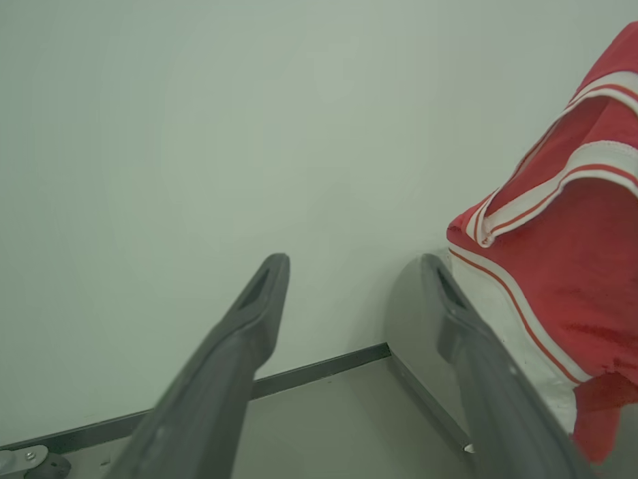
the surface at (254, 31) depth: 51.2 cm
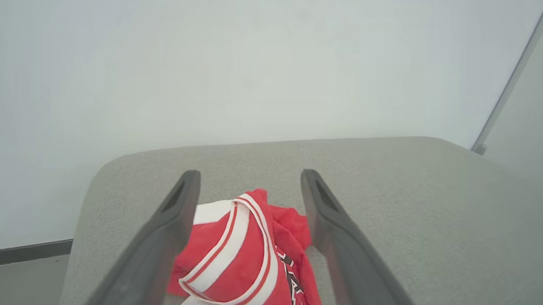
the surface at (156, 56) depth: 49.3 cm
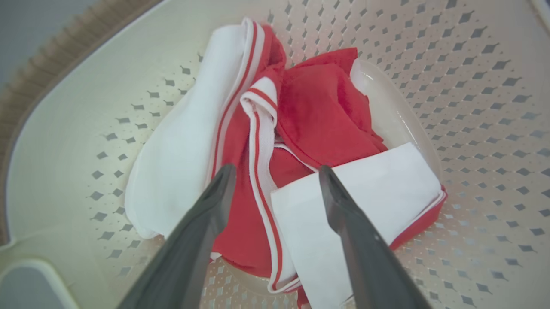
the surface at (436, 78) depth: 15.7 cm
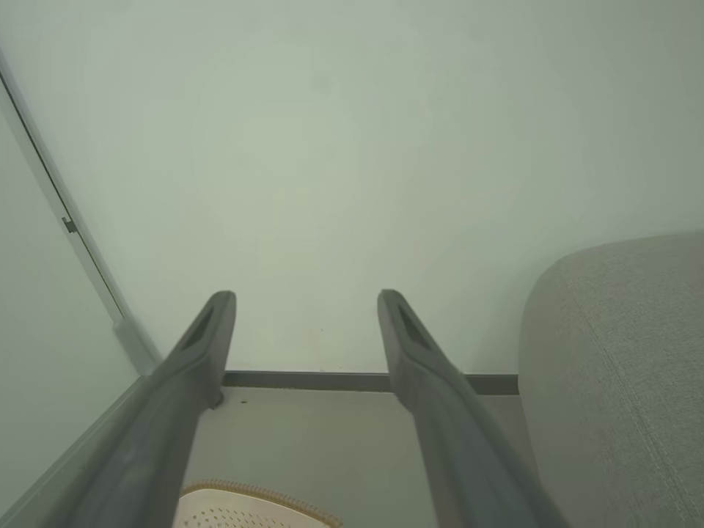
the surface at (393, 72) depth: 49.8 cm
